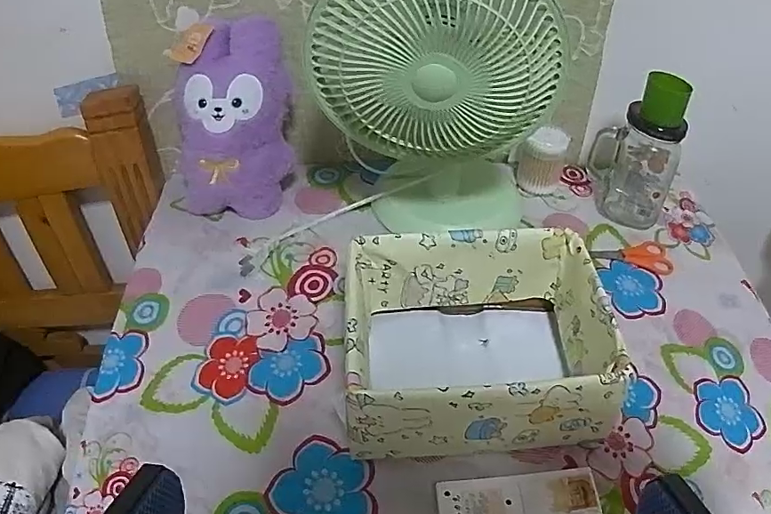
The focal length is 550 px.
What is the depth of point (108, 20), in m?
0.497
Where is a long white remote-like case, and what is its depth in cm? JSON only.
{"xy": [507, 505], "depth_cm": 37.2}
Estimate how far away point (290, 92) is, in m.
0.556
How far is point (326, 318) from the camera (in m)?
0.510
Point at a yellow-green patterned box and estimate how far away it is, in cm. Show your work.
Position in the image: (457, 268)
Endpoints: (480, 231), (492, 450)
Size in the image = sqrt((492 - 480)^2 + (450 - 231)^2) = 219 px
Actual size: about 17.8 cm
Distance = focal length * actual size / size in the image = 550 * 17.8 / 219 = 44.7 cm
